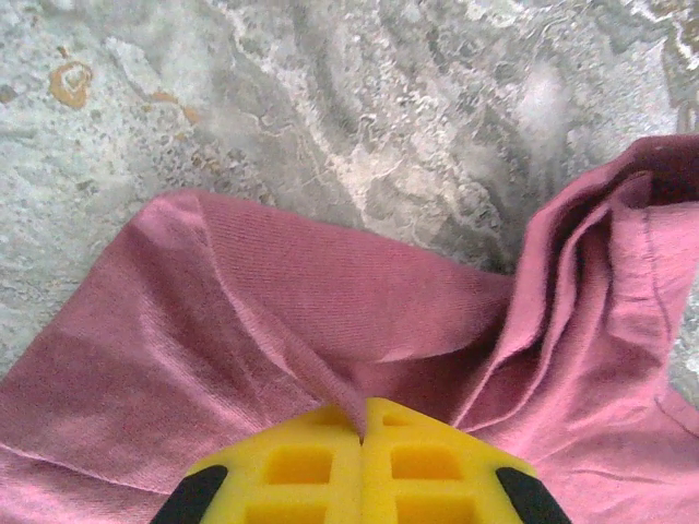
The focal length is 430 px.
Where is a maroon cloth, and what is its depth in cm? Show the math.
Location: (229, 316)
Opposite edges: (44, 330), (676, 330)
Span in the image = 676 - 44 = 632 px
Real span ~ 15.3 cm
Distance from the camera = focal length * real span / span in the image = 430 * 15.3 / 632 = 10.4 cm
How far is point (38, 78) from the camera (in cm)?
8.1
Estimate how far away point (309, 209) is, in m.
0.10
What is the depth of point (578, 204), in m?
0.11
